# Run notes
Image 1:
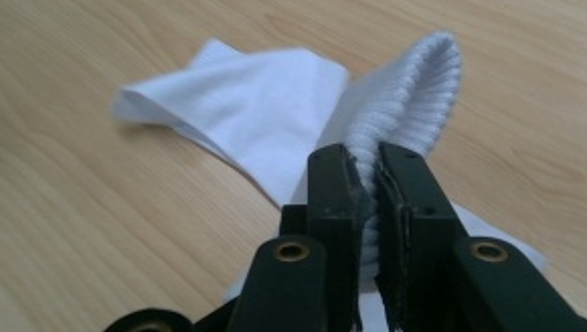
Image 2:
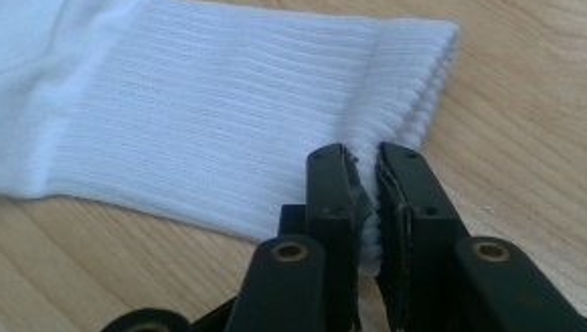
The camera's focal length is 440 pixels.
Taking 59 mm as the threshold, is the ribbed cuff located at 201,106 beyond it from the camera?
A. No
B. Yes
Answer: B.
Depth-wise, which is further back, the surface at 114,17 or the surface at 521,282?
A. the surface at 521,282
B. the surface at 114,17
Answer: B.
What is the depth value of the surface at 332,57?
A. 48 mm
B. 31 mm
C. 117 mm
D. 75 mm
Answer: C.
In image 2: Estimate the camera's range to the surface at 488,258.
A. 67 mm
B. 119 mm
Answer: A.
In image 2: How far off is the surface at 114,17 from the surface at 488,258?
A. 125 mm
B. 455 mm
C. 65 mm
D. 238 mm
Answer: A.
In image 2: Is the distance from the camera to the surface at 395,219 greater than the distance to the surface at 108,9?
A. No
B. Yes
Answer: A.
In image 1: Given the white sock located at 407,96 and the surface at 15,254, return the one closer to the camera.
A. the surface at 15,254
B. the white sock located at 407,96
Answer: B.
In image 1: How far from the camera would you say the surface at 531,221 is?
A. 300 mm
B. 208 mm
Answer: B.
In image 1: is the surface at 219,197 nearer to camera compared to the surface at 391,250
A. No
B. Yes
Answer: A.
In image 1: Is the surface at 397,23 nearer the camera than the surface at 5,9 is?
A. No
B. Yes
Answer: B.
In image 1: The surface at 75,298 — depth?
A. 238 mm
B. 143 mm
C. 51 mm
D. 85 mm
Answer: A.
